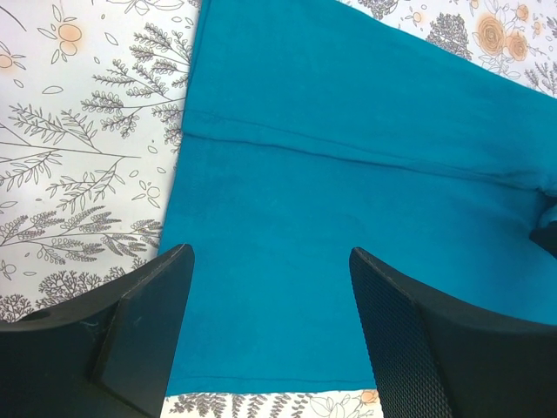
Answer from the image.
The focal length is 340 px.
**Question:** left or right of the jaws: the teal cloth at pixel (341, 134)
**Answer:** Right.

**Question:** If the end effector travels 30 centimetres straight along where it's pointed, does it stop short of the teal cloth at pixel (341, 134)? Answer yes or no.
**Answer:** No.

